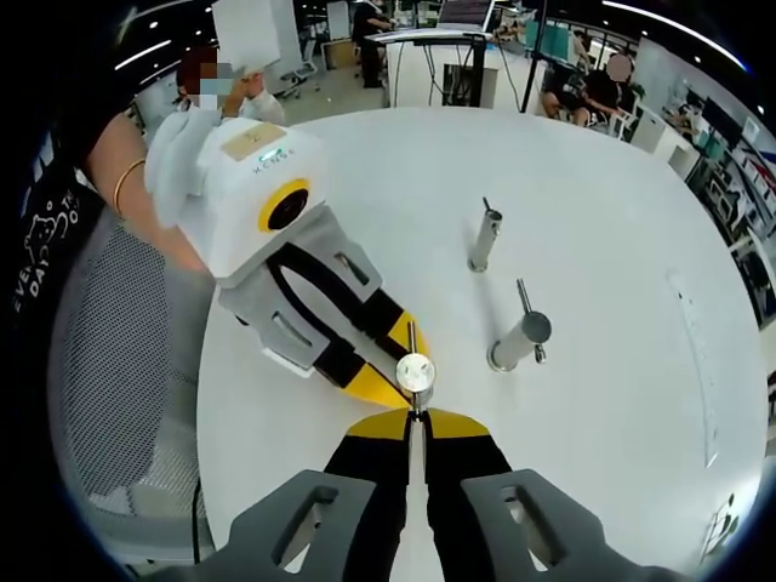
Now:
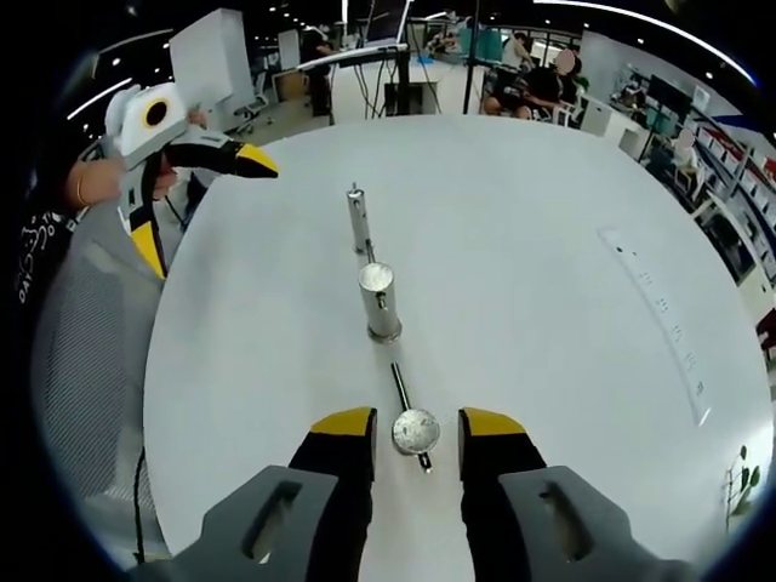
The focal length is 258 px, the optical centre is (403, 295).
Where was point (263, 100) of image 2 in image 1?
[312, 66]
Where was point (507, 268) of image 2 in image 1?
[600, 307]
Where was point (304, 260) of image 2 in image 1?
[410, 267]
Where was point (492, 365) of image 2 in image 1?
[582, 401]
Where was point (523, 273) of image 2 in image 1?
[611, 313]
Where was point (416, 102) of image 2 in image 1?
[471, 83]
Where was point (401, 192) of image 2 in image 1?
[504, 203]
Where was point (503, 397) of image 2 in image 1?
[586, 429]
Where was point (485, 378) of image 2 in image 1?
[576, 413]
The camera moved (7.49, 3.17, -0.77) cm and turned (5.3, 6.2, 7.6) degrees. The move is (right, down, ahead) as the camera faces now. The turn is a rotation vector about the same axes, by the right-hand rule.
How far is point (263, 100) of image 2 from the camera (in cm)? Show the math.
In image 1: (312, 66)
Lens distortion: too large to triangulate
Estimated depth: about 270.6 cm
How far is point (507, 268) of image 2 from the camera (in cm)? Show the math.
In image 1: (600, 307)
Lens distortion: too large to triangulate
Estimated depth: about 22.6 cm
